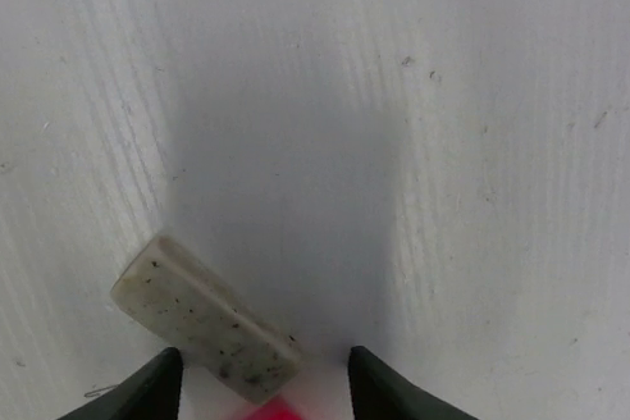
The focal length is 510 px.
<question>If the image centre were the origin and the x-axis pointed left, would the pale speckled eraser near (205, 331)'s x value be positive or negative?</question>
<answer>positive</answer>
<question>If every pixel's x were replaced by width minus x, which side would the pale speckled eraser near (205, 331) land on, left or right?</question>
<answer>right</answer>
